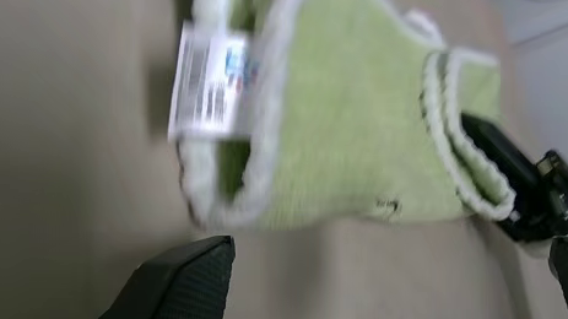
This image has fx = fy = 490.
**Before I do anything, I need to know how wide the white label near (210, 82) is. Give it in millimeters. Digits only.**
19

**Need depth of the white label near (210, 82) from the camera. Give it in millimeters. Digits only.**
127

